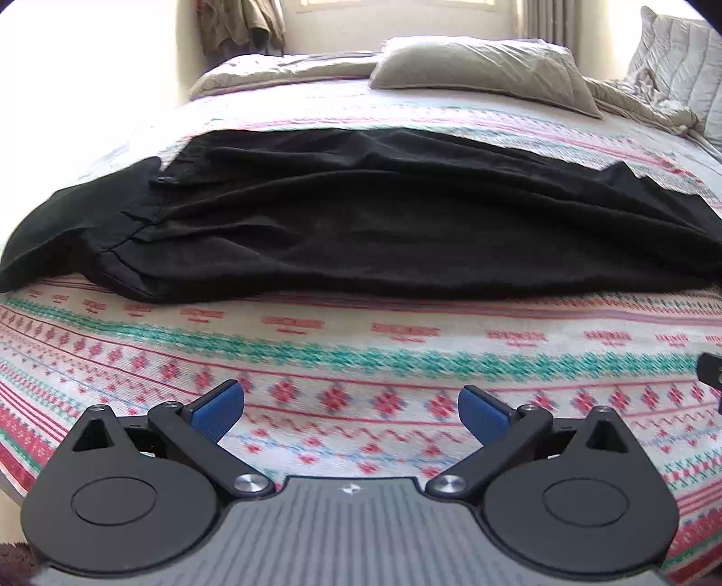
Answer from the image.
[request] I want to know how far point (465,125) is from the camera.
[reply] 0.460 metres, roughly.
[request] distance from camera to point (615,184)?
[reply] It's 0.321 metres away.
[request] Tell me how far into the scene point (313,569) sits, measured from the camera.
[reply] The depth is 0.039 metres.
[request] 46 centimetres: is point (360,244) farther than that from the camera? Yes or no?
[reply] No
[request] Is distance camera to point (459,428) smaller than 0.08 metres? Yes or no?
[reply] No
